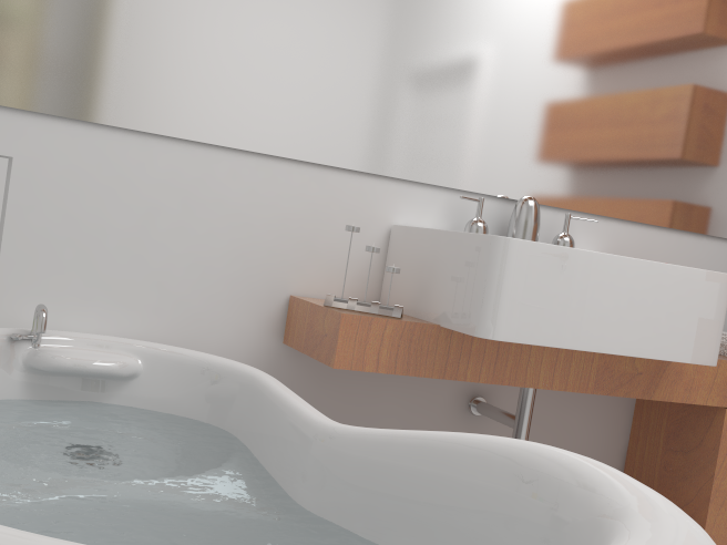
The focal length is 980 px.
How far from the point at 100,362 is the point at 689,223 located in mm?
1758

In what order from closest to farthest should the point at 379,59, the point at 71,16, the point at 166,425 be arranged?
the point at 166,425 < the point at 71,16 < the point at 379,59

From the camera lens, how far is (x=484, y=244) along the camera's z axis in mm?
2088

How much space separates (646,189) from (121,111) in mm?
1490

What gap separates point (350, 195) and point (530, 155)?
53cm

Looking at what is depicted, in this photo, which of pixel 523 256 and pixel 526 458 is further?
pixel 523 256

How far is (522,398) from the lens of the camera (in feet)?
8.07

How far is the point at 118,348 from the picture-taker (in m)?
2.18

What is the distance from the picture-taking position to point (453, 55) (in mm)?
2562

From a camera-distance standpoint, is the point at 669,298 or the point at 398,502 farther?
the point at 669,298

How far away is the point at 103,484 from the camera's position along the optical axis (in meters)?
1.54

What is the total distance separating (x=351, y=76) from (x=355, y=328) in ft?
2.26

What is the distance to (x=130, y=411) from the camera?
2.11 meters

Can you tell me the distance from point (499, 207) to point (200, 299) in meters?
0.85

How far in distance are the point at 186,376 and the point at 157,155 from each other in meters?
0.53

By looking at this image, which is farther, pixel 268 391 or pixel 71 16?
pixel 71 16

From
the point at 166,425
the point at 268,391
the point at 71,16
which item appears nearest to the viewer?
the point at 268,391

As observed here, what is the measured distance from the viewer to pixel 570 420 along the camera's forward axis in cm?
282

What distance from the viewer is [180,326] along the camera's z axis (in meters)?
2.36

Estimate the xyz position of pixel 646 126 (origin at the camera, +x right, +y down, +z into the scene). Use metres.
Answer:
(0.80, -0.41, 2.81)

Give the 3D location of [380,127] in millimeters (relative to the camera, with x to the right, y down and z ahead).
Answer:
(43, -366, 2500)

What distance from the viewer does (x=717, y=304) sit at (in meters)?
2.28

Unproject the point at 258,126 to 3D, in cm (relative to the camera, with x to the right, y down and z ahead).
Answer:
(-25, -35, 238)
